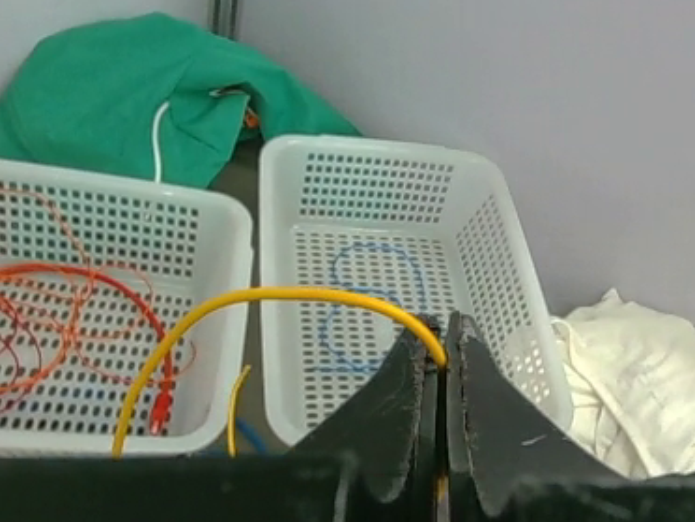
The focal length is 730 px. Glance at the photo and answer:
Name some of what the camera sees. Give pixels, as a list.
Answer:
- yellow cable (281, 292)

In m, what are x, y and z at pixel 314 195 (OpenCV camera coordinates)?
(-0.034, -0.072, 0.812)

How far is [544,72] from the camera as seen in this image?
719mm

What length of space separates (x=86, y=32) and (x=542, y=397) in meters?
0.59

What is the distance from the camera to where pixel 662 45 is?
0.63 m

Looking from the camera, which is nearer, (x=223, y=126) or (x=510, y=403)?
(x=510, y=403)

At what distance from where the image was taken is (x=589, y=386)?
0.73 m

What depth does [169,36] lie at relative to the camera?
0.77 meters

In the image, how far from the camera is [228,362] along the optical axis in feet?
1.92

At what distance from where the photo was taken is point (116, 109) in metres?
0.74

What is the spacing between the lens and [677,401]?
69.1 cm

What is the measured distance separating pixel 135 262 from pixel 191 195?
0.09 metres

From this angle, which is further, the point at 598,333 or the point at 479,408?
the point at 598,333

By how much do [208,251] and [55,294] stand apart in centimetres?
14.3

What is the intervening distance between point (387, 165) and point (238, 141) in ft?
0.58

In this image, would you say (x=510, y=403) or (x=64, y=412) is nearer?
(x=510, y=403)

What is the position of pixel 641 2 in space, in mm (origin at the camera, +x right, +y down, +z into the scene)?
(263, -231, 619)

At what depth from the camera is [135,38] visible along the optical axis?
30.42 inches
